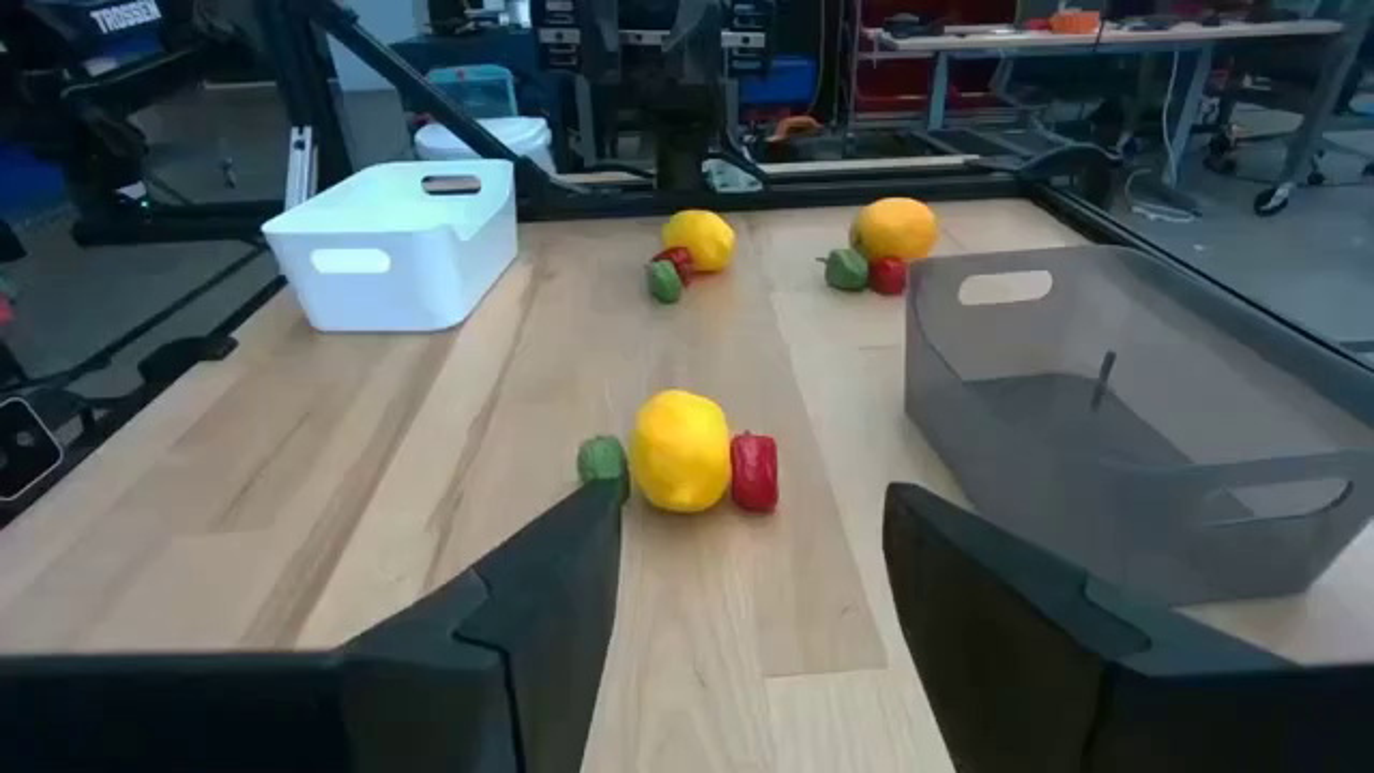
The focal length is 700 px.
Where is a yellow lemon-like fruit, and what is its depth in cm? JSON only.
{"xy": [679, 441], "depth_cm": 31.4}
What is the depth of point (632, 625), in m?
0.282
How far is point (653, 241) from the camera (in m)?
0.667
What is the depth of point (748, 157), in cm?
82.4
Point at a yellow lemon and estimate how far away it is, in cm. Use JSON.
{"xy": [894, 228], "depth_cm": 54.7}
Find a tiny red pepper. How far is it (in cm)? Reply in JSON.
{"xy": [752, 447], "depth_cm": 33.8}
